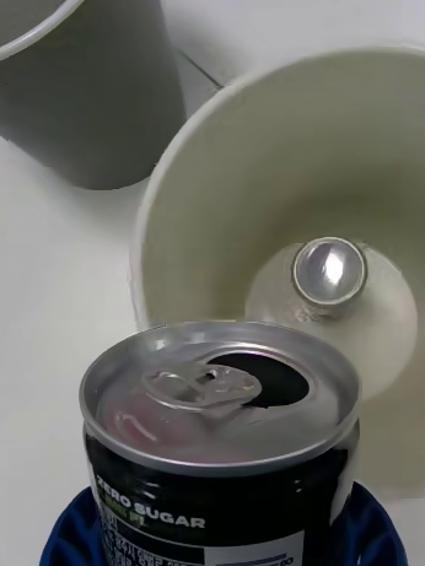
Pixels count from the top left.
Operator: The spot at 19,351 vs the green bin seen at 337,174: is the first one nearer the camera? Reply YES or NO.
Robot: NO.
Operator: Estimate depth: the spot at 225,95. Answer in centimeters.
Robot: 24.0 centimeters.
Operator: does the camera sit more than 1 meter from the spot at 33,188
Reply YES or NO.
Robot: NO.
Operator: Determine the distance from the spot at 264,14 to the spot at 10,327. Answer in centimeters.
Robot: 40.5 centimeters.
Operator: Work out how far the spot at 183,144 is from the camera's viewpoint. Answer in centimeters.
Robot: 24.2 centimeters.
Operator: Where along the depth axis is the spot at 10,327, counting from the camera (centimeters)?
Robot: 47.8 centimeters.
